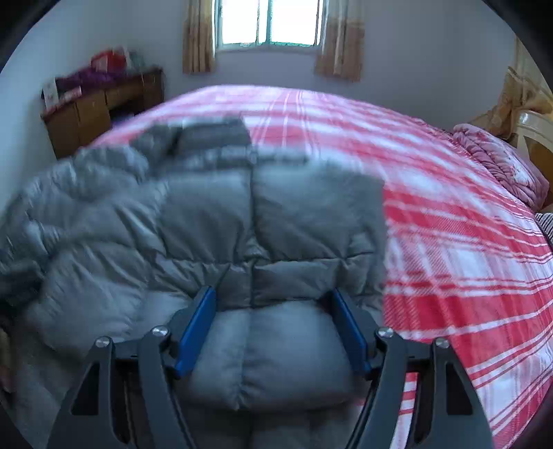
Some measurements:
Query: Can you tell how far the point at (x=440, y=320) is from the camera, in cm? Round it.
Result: Its depth is about 13cm.
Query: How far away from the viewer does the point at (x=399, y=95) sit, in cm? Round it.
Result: Looks like 135cm.
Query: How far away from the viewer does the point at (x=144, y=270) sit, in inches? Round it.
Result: Looks like 6in.
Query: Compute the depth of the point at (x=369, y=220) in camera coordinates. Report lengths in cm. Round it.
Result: Roughly 15cm from the viewpoint.
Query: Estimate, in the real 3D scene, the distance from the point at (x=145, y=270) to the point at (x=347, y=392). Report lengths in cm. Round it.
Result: The distance is about 16cm.
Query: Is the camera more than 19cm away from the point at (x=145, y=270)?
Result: No
